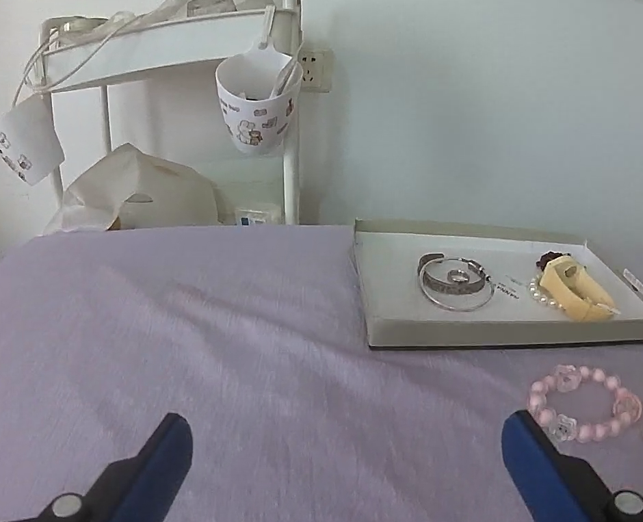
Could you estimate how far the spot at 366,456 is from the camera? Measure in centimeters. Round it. 21 centimeters
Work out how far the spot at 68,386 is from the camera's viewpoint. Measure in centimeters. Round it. 25 centimeters
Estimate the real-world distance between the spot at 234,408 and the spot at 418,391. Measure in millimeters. 119 millimeters
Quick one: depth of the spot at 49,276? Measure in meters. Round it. 0.39 meters
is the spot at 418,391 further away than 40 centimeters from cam No
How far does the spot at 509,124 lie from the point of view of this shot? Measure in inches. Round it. 30 inches
